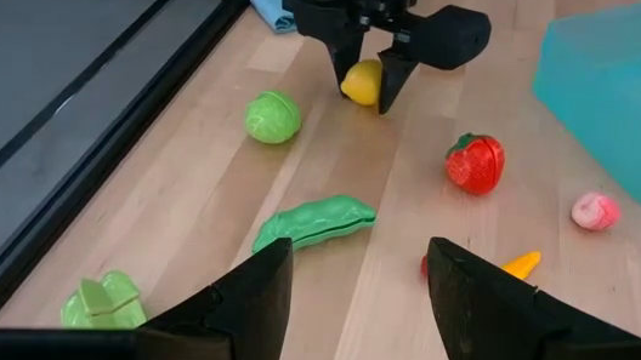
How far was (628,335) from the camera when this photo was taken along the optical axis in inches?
2.35

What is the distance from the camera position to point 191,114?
1.319 feet

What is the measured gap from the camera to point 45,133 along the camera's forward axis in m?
1.622

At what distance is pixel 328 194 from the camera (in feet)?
1.099

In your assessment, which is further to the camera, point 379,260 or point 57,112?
point 57,112

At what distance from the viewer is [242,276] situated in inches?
3.06

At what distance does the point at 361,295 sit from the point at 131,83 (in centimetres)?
180.9

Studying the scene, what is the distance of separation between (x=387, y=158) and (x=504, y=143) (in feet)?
0.364

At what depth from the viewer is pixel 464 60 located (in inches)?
11.35

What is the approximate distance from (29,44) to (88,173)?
2167 millimetres

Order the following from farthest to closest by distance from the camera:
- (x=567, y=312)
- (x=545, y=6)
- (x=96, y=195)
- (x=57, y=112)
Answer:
(x=57, y=112) > (x=545, y=6) > (x=96, y=195) > (x=567, y=312)

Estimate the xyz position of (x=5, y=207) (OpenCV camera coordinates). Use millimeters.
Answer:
(-1130, 101, 1411)

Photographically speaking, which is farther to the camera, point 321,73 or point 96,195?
point 321,73

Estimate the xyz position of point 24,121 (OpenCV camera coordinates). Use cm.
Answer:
(-122.8, -24.2, 164.1)

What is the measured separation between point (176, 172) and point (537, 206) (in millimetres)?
312

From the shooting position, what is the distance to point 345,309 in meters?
0.273

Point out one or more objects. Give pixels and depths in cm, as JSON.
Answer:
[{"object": "green pea pod", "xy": [313, 222], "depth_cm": 28.8}, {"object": "lemon", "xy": [359, 81], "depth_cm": 37.1}]

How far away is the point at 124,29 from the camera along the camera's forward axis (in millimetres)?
2005
